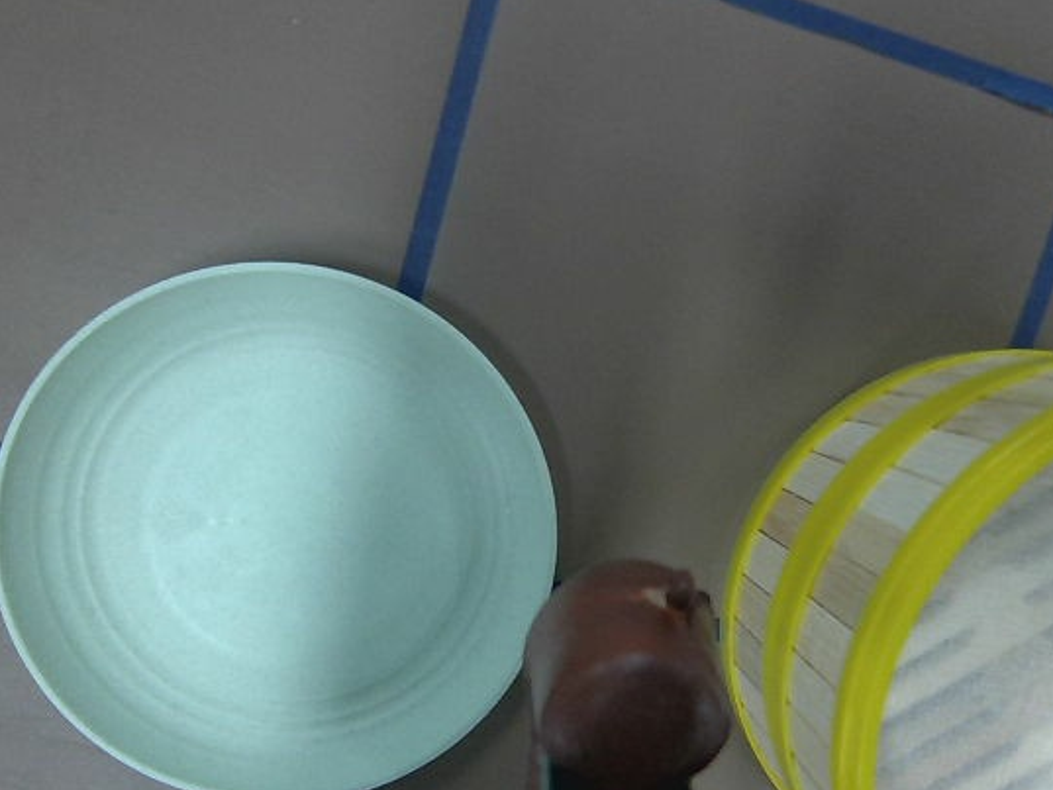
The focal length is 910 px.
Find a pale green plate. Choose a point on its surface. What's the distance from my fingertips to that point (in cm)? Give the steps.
Where the fingertips would meet: pixel (607, 779), depth ≈ 16.0 cm
Pale green plate: pixel (197, 551), depth ≈ 34.5 cm
Forward = object depth - fingertip depth = 34.5 - 16.0 = 18.5 cm
Right of the fingertips ≈ -14.2 cm
Down from the fingertips ≈ -1.9 cm
Straight-line distance = √(forward² + right² + down²) = √(18.5² + (-14.2)² + (-1.9)²) = 23.4 cm
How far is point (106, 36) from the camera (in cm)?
32.0
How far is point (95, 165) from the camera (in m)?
0.325
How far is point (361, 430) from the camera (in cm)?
34.4
